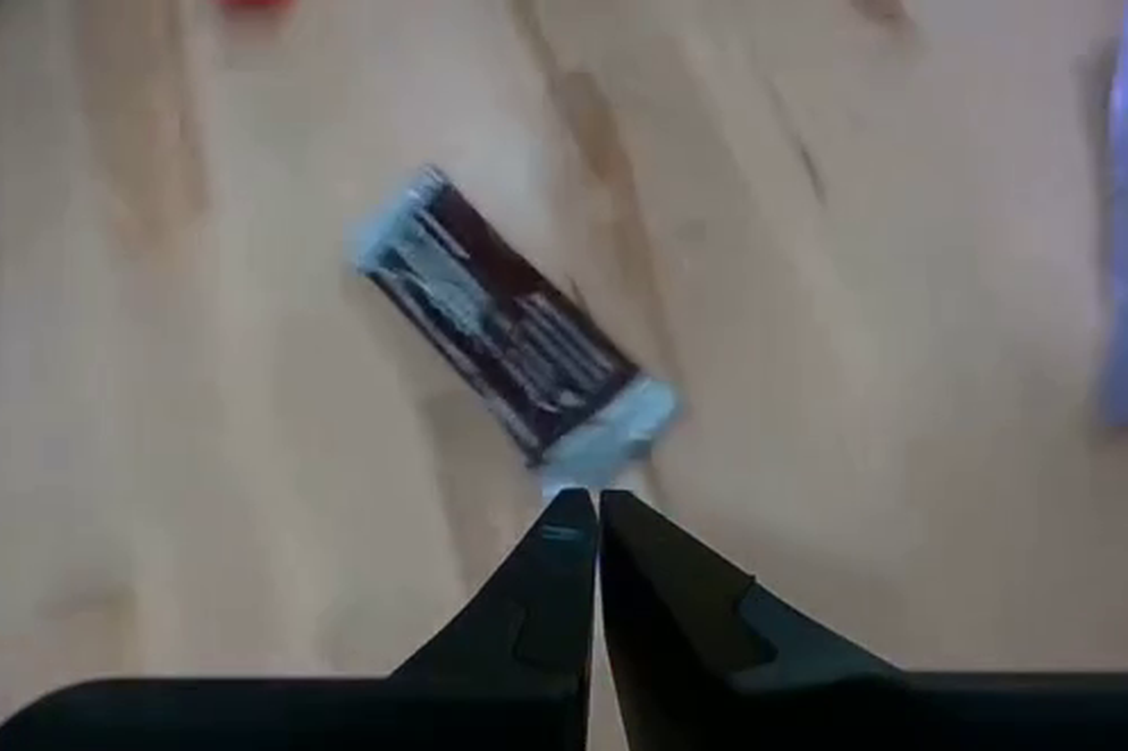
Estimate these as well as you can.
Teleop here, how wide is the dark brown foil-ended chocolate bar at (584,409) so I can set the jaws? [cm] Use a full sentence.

The dark brown foil-ended chocolate bar at (584,409) measures 2.9 cm across.

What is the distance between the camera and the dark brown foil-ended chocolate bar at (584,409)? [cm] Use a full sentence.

The estimated depth of the dark brown foil-ended chocolate bar at (584,409) from the camera is 15.6 cm.

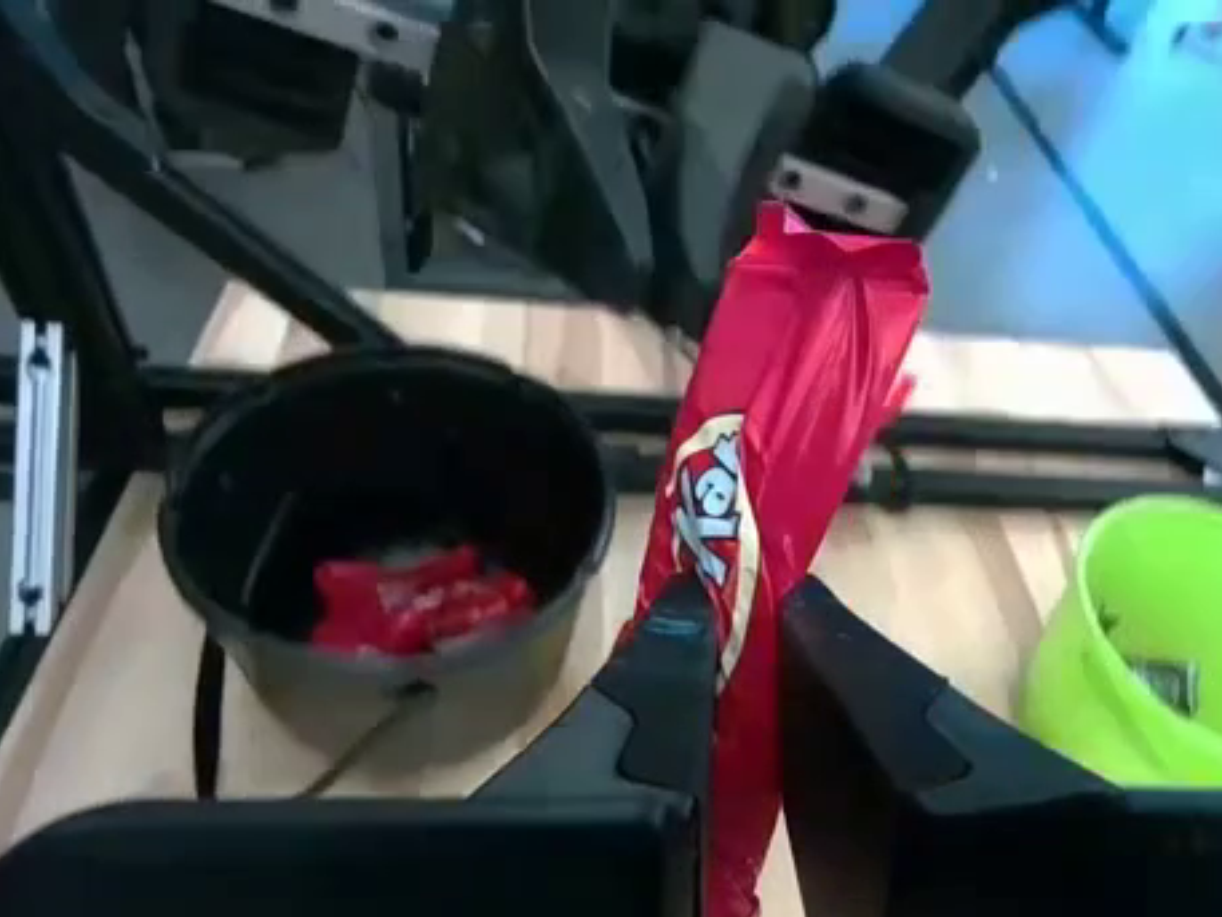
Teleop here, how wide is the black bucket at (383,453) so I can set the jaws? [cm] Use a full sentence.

The black bucket at (383,453) measures 17.5 cm across.

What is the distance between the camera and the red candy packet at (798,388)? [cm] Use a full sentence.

The estimated depth of the red candy packet at (798,388) from the camera is 10.6 cm.

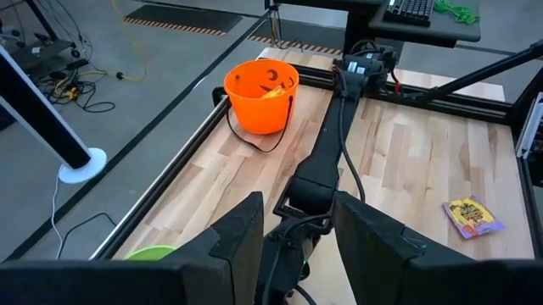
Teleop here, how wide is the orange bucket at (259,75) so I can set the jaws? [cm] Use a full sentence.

The orange bucket at (259,75) measures 15.2 cm across.

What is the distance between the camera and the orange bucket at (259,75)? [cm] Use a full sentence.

The estimated depth of the orange bucket at (259,75) from the camera is 74.7 cm.

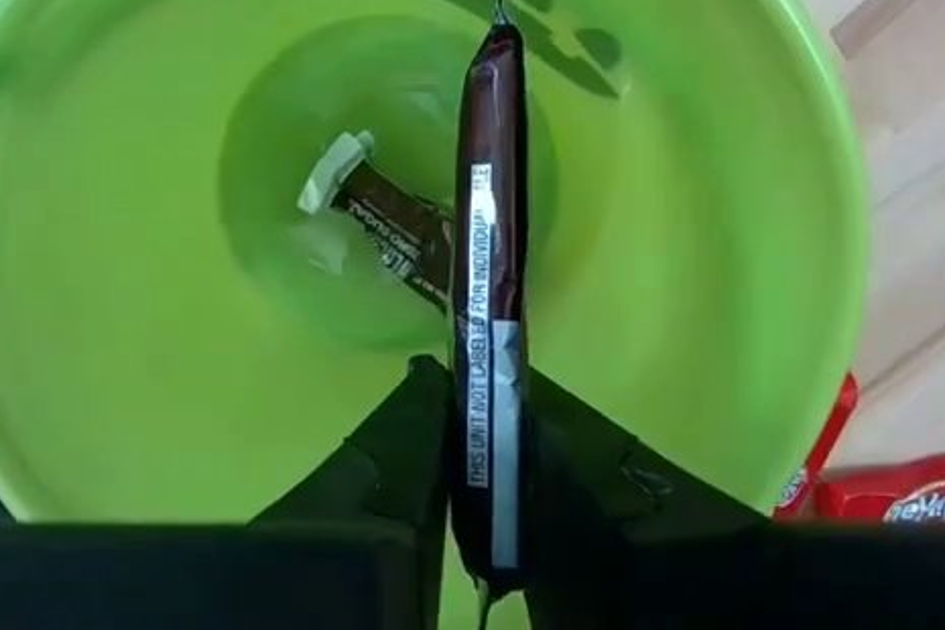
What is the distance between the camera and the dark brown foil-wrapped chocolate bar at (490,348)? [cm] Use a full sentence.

The estimated depth of the dark brown foil-wrapped chocolate bar at (490,348) from the camera is 8.2 cm.

